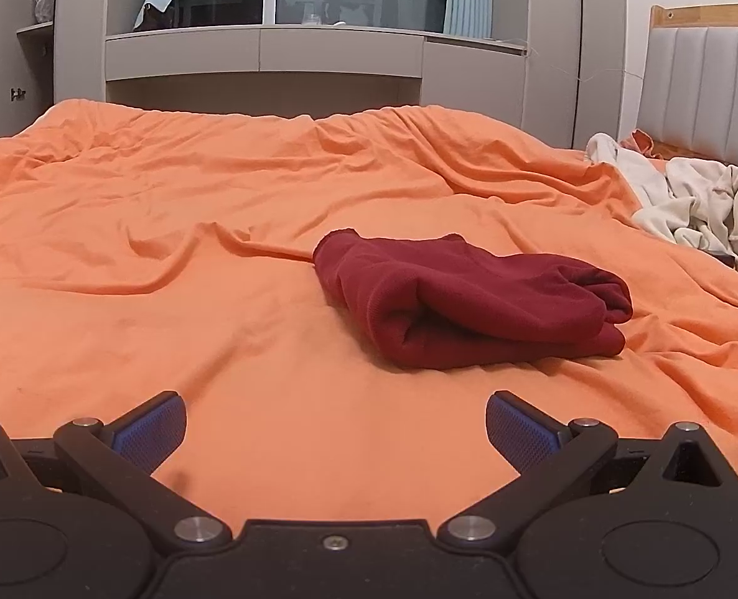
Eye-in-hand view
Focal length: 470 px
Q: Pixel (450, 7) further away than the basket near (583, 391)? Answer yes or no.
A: I can't spot any basket.
Q: Find the distance between pixel (106, 116) and the camera. Tell me briefly.
A: Depth: 1.15m.
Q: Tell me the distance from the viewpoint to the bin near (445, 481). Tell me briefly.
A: The camera can't see the bin from here.
